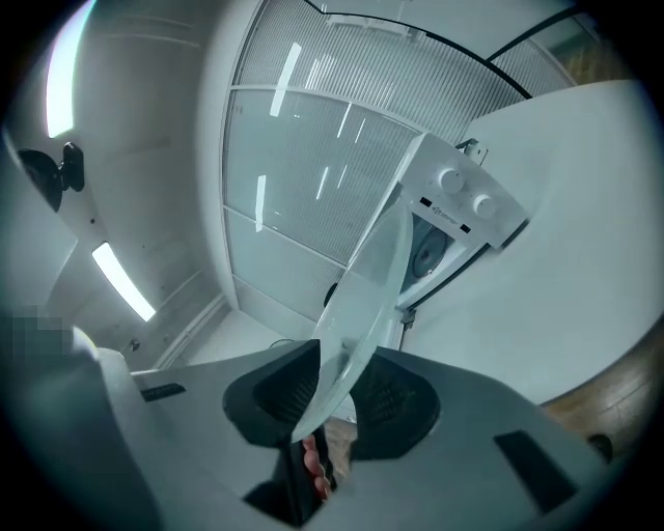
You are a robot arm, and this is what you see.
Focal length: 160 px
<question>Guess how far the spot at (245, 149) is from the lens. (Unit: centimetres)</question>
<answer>97.9</answer>
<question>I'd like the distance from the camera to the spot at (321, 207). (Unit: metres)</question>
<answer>1.088</answer>
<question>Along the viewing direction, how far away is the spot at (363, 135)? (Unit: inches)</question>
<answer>29.3</answer>
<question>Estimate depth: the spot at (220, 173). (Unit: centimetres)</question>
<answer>113.6</answer>
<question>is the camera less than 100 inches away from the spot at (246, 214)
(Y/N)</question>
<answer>Y.</answer>
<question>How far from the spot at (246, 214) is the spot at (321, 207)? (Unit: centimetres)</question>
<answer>77.3</answer>
